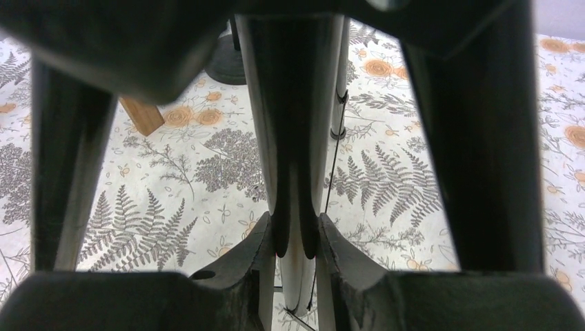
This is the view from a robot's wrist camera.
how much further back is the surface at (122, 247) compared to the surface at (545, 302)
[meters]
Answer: 0.249m
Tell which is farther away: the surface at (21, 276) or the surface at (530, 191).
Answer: the surface at (21, 276)
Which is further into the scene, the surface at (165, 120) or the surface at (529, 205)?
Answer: the surface at (165, 120)
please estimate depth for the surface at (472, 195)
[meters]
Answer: 0.060m
